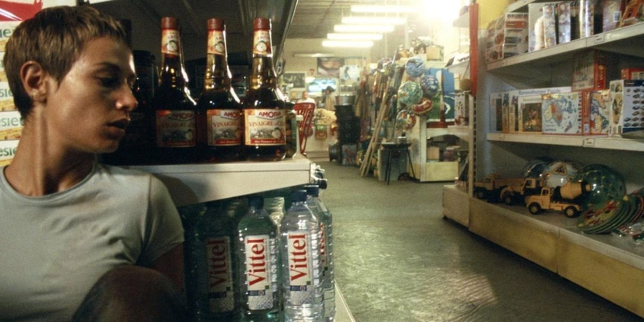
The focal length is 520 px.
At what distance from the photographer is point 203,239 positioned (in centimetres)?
120

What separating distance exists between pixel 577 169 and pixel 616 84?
3.60 ft

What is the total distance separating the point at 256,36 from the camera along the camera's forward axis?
124cm

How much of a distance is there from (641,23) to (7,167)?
2.68 meters

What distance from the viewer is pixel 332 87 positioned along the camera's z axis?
650 inches

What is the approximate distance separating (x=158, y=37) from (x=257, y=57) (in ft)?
3.11

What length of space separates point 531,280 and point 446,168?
4.79 metres

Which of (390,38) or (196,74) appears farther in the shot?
(390,38)

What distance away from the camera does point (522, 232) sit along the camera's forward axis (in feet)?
11.2

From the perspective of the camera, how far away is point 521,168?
431 centimetres

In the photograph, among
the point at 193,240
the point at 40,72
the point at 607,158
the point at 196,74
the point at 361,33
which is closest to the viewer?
the point at 40,72

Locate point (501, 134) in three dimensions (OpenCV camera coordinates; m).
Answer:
(1.38, -0.21, 3.97)

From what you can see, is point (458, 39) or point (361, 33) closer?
point (458, 39)

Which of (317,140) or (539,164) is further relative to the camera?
(317,140)

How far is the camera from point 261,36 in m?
1.24

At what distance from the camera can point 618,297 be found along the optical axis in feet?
8.17

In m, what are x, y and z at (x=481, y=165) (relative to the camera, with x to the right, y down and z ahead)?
(1.32, 0.04, 4.29)

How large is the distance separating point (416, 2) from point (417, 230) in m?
7.84

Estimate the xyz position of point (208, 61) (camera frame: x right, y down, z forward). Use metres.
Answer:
(-0.28, -0.24, 1.26)

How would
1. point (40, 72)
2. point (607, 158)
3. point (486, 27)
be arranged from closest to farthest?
point (40, 72) < point (607, 158) < point (486, 27)

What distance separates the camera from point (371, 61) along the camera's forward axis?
16.4 metres

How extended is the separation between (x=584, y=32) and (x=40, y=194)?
299 cm

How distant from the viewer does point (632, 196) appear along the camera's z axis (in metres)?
2.77
